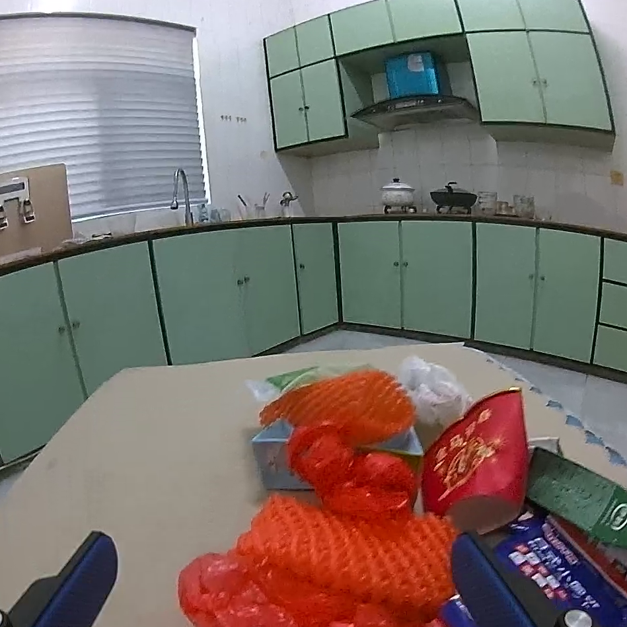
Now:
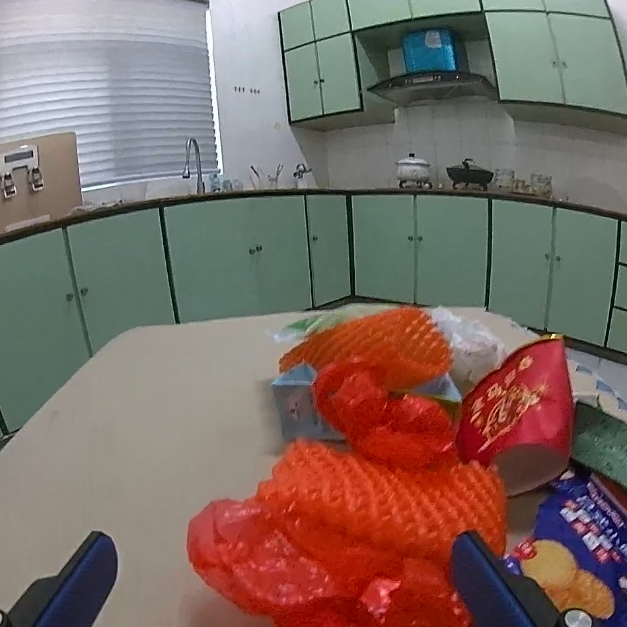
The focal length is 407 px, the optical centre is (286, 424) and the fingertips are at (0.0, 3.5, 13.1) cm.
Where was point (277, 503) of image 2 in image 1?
[252, 558]
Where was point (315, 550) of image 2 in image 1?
[283, 598]
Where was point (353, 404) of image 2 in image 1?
[319, 466]
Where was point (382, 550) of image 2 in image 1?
[342, 596]
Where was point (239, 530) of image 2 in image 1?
[220, 582]
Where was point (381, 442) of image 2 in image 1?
[346, 497]
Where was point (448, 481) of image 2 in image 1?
[404, 533]
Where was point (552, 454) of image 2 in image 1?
[504, 503]
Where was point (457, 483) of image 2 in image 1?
[412, 534]
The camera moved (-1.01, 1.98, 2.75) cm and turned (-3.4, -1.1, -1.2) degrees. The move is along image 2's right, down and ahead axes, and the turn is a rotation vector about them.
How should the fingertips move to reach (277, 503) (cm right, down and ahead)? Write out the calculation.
Match in image 1: (252, 558)
Lens distortion: too large to triangulate
Depth ≈ 16.6 cm
Right of the camera = (x - centre x) × depth / focal length = (277 - 286) × 16.6 / 407 = -0.4 cm
Down from the camera = (y - centre y) × depth / focal length = (503 - 424) × 16.6 / 407 = 3.2 cm
From the fingertips = (right, down, depth) - fingertips = (-0.4, 3.2, 16.6) - (0.0, 3.5, 13.1) = (-0.4, -0.3, 3.5) cm
Between the fingers? no
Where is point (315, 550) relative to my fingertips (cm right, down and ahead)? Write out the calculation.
Match in image 1: (283, 598)
Lens distortion: small
Without the rotation = (283, 598) rotated by (3.4, 1.1, 1.2) degrees = (287, 570)
Shift in x = 287 - 315 = -28 px
Pixels from centre = 287 - 286 = 1 px
Depth = (focal length × move right - pixels from centre × move ahead) / shift = (407 × (-1.01) - 1 × 2.75) / (-28) = (-411.07 - 2.75) / (-28) = -413.82 / (-28) = 14.8 cm
Right of the camera = (x - centre x) × depth / focal length = (315 - 286) × 14.8 / 407 = 1.1 cm
Down from the camera = (y - centre y) × depth / focal length = (550 - 424) × 14.8 / 407 = 4.6 cm
From the fingertips = (right, down, depth) - fingertips = (1.1, 4.6, 14.8) - (0.0, 3.5, 13.1) = (1.1, 1.1, 1.7) cm
Between the fingers? maybe
